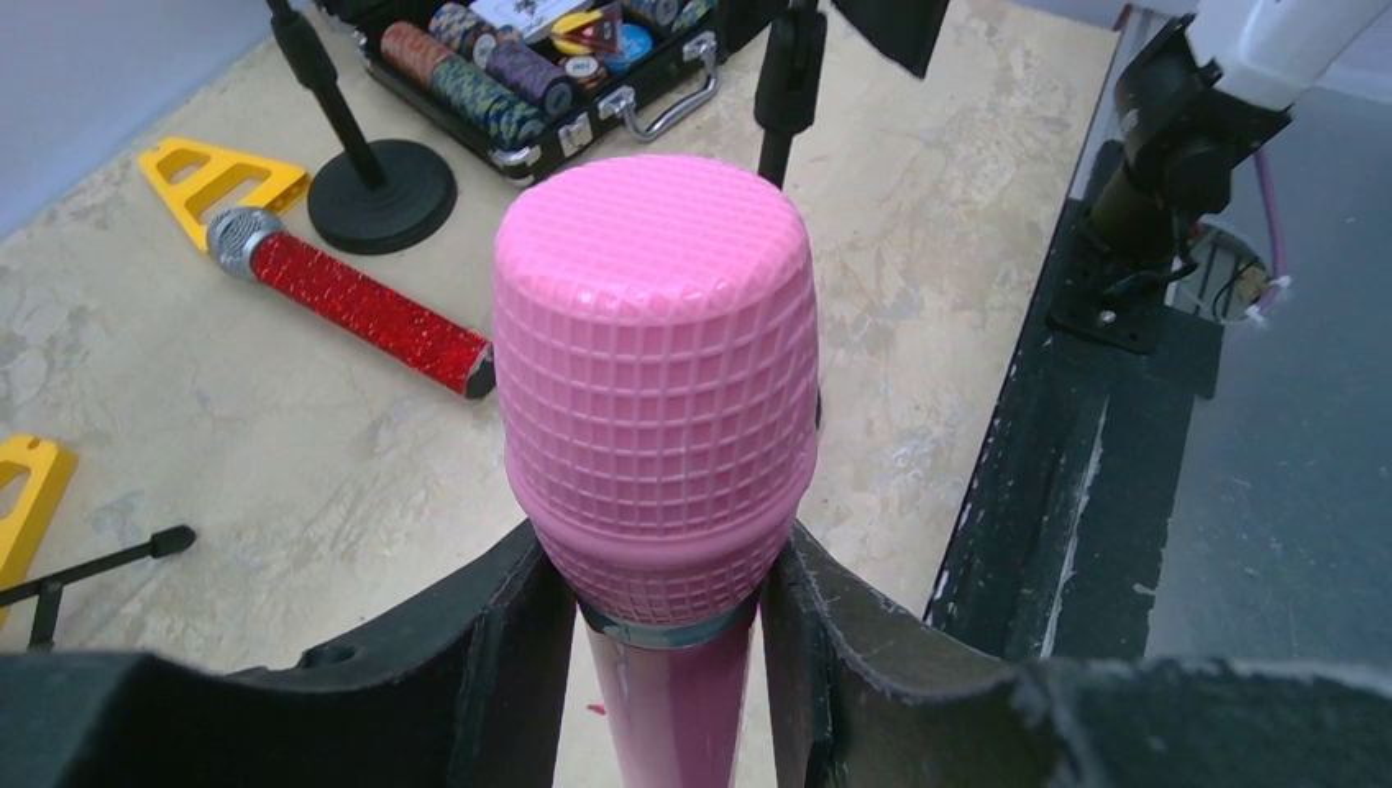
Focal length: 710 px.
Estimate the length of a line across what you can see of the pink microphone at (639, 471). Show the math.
True span ≈ 4.1 cm
Edge pixels: (508, 471), (811, 471)
Span in the image = 811 - 508 = 303 px
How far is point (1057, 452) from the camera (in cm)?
43.8
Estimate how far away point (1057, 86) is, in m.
0.614
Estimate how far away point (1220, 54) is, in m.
0.376
